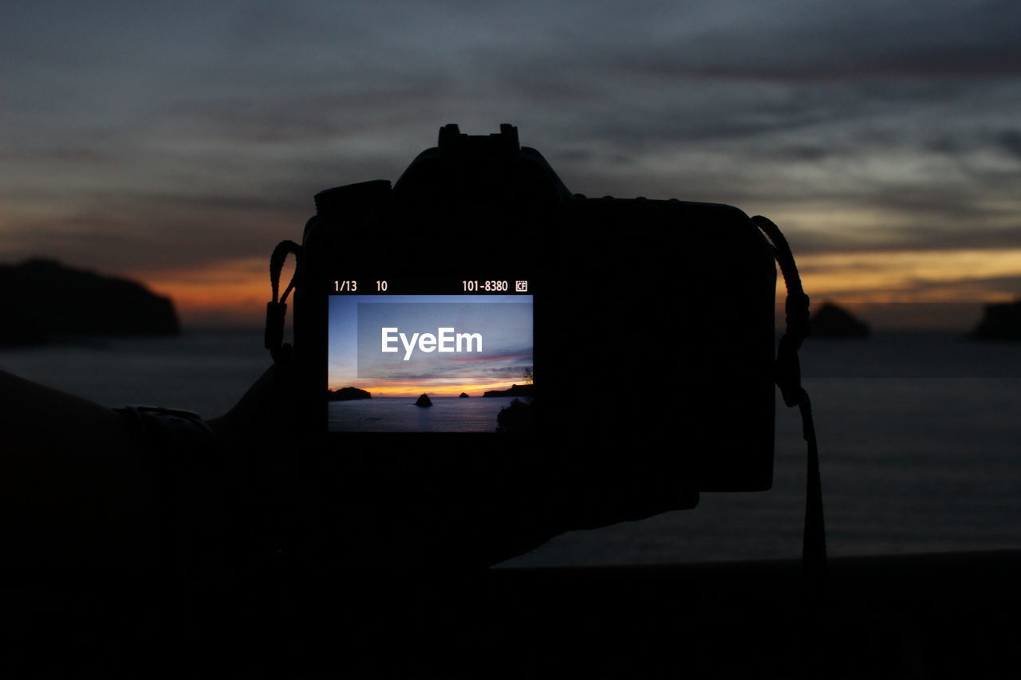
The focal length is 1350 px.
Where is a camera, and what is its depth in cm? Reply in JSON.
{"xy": [535, 320], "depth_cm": 40.4}
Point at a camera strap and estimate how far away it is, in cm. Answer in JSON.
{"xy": [804, 406], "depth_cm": 40.4}
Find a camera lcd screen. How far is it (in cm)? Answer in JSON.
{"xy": [429, 357], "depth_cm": 39.4}
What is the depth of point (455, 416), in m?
0.40
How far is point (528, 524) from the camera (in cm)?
41.3
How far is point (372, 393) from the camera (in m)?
0.40
